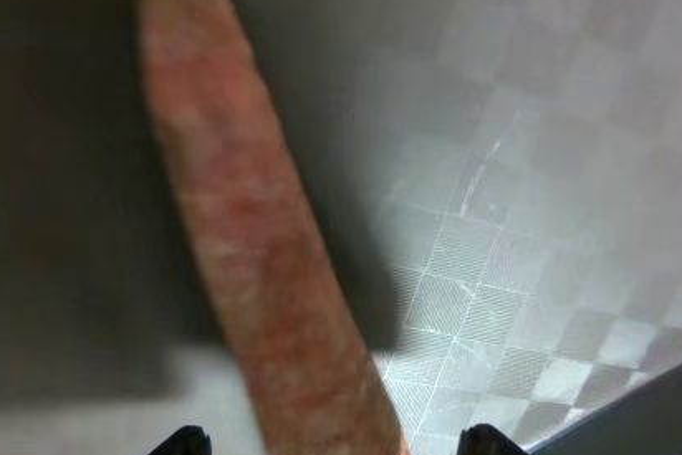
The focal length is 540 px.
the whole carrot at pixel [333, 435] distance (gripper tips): 10 mm
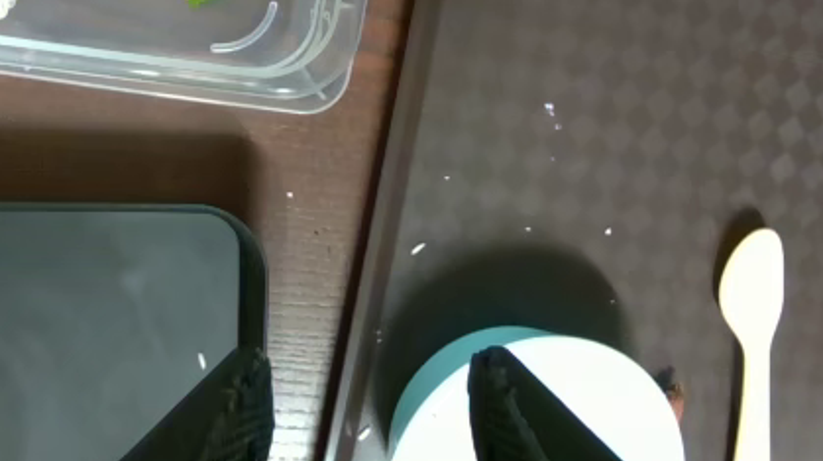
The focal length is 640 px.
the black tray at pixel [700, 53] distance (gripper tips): 262 mm
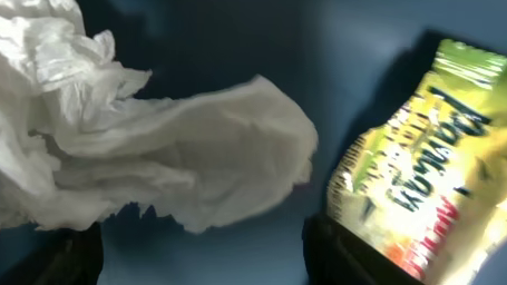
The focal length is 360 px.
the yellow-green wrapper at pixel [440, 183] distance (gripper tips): 89 mm
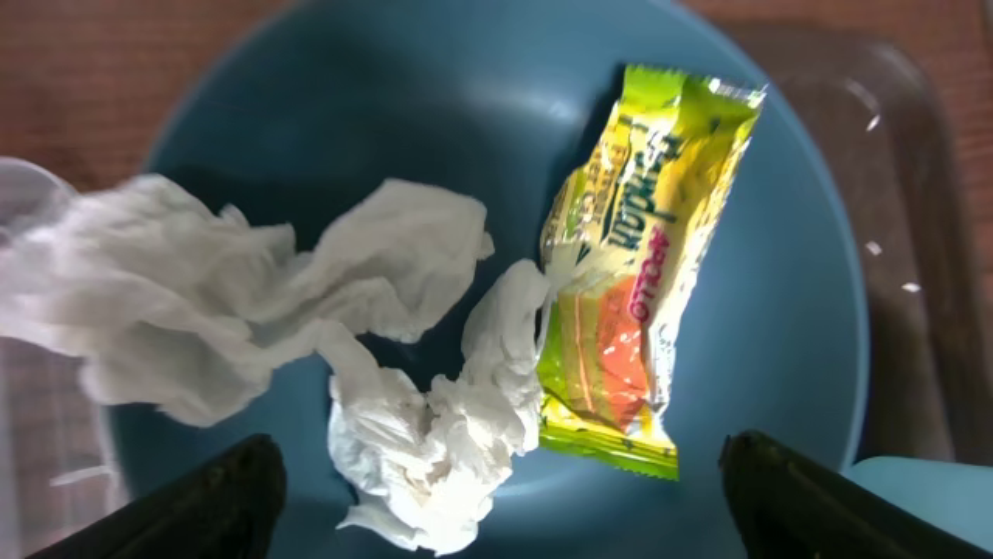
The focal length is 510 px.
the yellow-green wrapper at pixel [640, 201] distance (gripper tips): 107 mm
